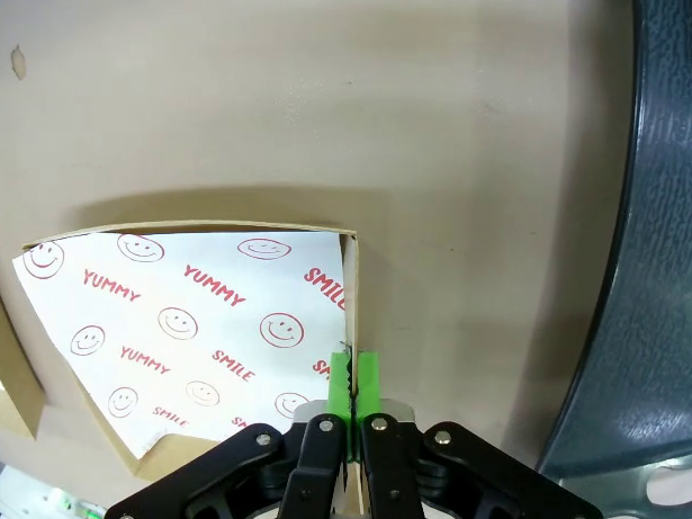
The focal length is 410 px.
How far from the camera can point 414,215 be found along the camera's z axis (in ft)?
0.437

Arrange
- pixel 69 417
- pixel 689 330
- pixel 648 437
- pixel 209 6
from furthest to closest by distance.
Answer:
pixel 69 417 → pixel 648 437 → pixel 689 330 → pixel 209 6

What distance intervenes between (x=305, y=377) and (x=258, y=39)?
126 mm

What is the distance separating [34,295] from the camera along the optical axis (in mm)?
135

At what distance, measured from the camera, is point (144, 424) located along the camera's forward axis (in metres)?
0.181

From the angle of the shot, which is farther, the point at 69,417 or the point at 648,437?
the point at 69,417

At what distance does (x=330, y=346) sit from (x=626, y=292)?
4.61 inches

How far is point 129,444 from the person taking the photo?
18.1cm

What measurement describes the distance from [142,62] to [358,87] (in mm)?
77

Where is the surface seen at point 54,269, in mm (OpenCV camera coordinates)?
(-117, 4, 134)

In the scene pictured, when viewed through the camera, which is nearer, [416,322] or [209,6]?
[209,6]

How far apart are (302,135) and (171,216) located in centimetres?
5.9

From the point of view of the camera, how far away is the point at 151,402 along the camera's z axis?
0.576ft

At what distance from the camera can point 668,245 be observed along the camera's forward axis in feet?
0.391

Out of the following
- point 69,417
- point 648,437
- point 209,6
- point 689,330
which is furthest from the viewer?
point 69,417

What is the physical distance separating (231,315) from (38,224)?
4.24 inches

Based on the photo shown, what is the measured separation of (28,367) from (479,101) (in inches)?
11.18

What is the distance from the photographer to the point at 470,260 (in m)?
0.138

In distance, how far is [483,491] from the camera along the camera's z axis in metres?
0.079

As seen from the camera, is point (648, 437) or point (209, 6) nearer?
point (209, 6)

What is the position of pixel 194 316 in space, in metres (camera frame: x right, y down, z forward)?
(-0.059, 0.022, 0.148)

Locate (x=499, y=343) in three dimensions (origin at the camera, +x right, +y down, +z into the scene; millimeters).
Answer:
(61, 34, 152)

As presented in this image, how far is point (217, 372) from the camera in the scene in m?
0.162
